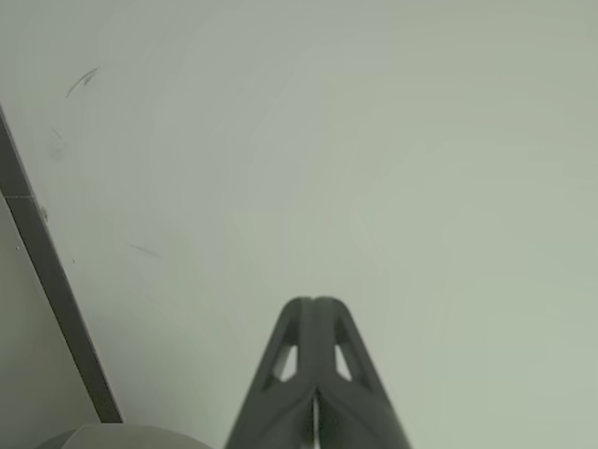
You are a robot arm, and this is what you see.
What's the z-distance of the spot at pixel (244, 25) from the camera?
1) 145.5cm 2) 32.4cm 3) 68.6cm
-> 3
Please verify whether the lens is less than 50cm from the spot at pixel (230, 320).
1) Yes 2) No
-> 2
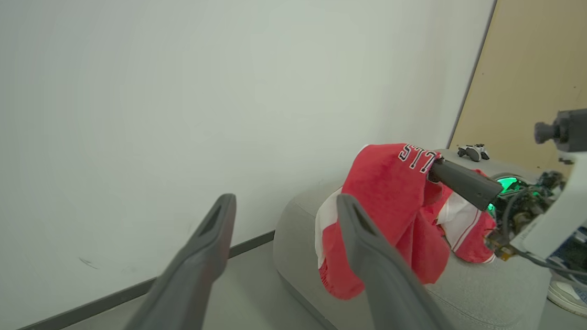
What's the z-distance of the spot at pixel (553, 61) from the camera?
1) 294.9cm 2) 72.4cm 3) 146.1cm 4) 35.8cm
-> 3
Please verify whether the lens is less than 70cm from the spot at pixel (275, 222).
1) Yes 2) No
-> 2
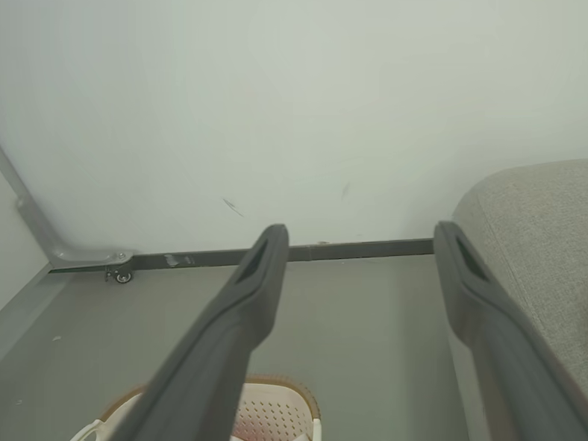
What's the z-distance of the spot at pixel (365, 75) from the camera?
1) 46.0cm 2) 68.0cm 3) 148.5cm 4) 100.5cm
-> 2
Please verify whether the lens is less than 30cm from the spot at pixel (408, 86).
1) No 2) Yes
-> 1
